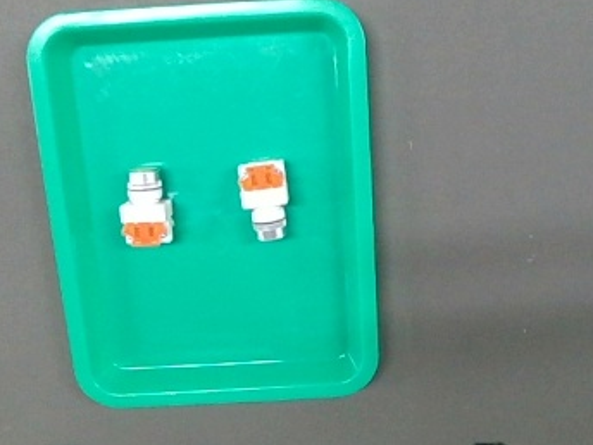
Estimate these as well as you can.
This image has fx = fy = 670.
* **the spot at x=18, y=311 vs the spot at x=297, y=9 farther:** The spot at x=18, y=311.
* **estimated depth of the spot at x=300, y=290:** 58.6 centimeters.
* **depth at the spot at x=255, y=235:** 57.8 centimeters.
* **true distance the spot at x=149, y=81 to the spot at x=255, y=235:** 15.4 centimeters.
